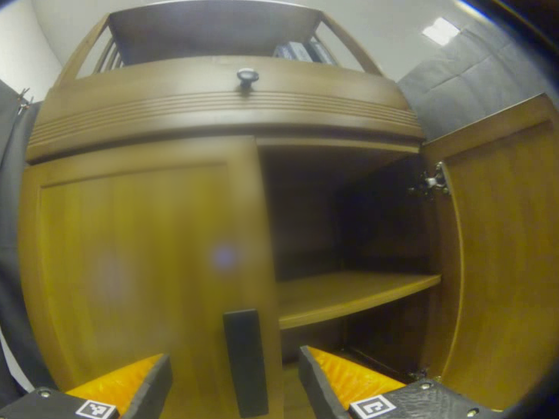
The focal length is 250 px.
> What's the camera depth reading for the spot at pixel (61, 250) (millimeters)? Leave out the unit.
173
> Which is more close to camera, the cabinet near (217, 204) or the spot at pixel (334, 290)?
cabinet near (217, 204)
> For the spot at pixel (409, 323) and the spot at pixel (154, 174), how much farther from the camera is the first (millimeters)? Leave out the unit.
160
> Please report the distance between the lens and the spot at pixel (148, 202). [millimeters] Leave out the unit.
212
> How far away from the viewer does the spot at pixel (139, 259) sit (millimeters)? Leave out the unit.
198
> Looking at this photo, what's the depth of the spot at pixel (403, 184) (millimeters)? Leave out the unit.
410
